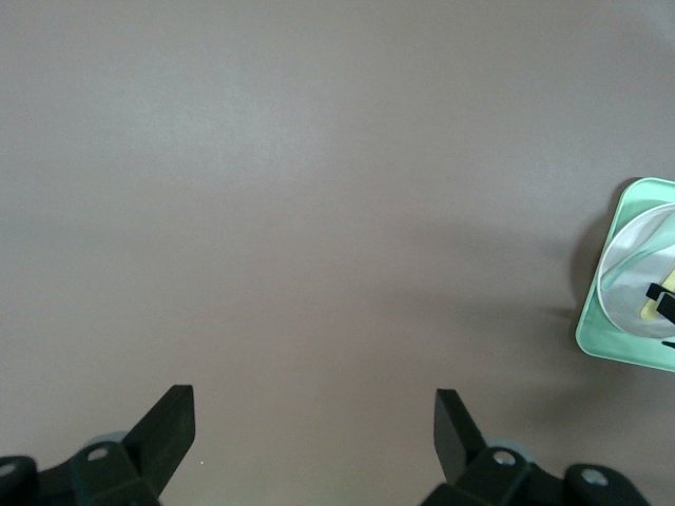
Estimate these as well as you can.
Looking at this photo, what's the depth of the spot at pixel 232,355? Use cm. 62.9cm
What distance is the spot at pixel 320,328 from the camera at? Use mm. 615mm
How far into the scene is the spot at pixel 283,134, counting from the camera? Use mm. 566mm
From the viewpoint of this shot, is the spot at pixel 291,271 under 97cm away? Yep
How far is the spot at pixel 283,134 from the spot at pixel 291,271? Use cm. 19.4cm
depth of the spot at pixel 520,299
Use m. 0.597m
